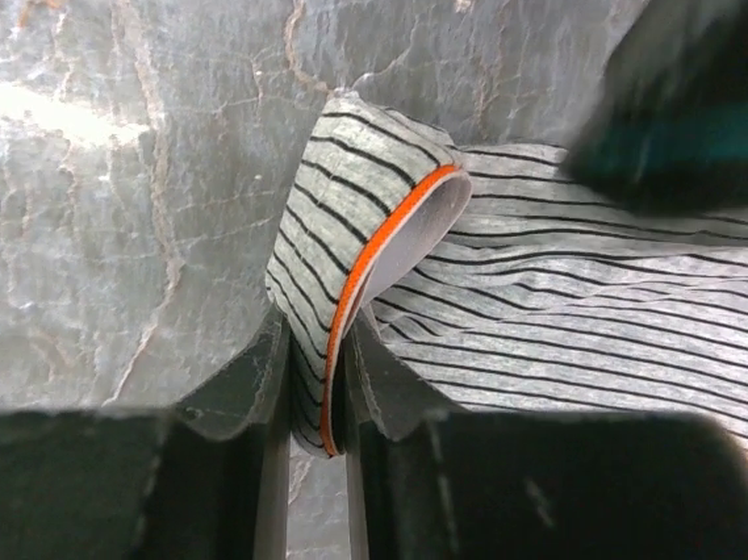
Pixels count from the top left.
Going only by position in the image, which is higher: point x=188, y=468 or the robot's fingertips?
the robot's fingertips

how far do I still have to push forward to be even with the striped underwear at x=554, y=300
0.6in

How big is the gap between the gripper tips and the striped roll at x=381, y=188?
2.3in

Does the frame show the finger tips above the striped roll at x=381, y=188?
no

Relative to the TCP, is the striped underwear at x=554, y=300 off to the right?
yes

